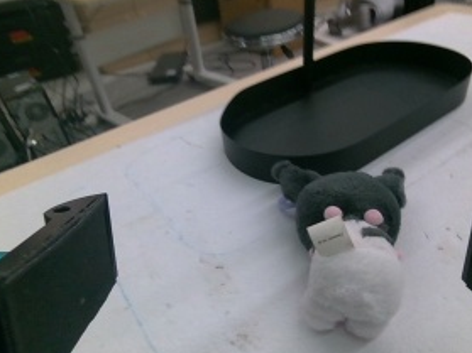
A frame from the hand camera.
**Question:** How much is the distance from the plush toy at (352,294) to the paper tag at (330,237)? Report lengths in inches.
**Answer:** Just about 1.1 inches.

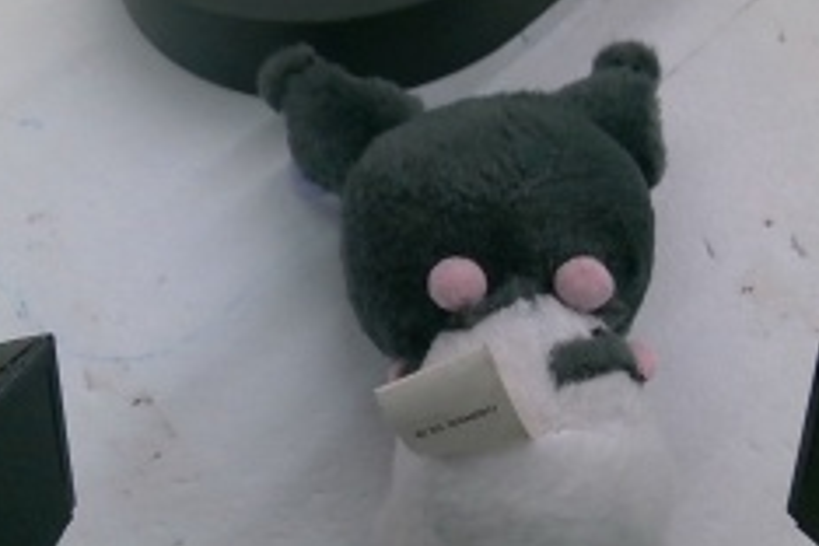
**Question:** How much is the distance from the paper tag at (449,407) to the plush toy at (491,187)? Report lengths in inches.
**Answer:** Just about 1.9 inches.

